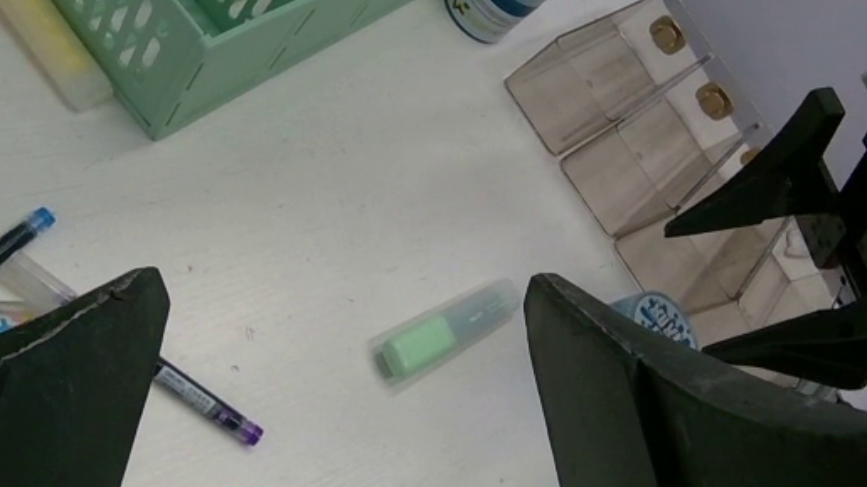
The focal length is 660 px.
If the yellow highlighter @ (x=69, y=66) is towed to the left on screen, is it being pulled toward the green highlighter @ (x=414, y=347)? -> No.
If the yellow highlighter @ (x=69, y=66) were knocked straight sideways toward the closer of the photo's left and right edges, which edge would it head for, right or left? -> Left.
